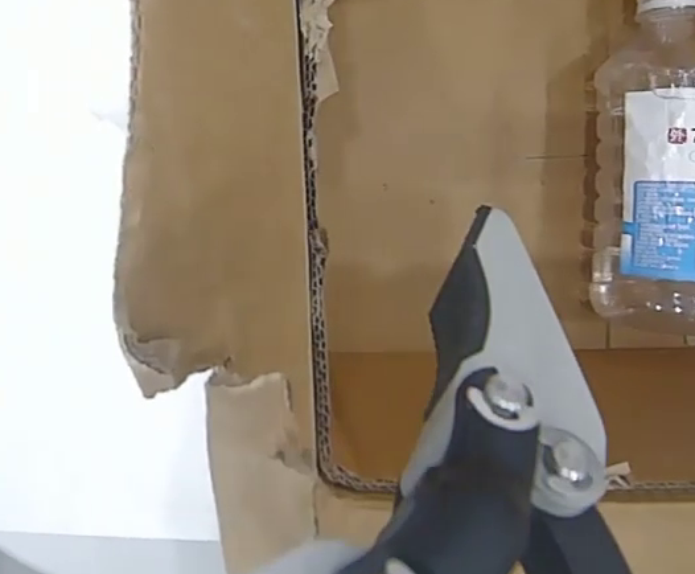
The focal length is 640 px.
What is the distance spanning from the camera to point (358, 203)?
0.39 m

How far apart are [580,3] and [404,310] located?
201 millimetres

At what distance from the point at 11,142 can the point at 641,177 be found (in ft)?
1.14

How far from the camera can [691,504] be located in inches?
10.30

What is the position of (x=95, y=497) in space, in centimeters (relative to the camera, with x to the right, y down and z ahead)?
(-15.7, 13.8, 40.2)

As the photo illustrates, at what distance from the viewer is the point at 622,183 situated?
36.4 cm

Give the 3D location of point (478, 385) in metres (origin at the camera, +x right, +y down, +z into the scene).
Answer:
(0.017, 0.013, 0.099)

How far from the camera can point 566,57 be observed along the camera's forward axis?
0.39 metres

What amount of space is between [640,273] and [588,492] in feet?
0.93

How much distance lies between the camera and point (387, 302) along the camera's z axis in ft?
1.31

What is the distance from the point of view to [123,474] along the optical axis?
0.40 metres

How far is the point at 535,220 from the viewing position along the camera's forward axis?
404 mm

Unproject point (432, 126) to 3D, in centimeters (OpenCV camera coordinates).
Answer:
(5.0, -9.3, 38.6)

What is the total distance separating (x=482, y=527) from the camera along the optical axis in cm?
8.2

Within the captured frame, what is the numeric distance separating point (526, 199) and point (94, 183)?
255mm

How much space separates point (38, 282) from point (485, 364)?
1.122 ft

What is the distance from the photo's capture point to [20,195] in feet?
1.19
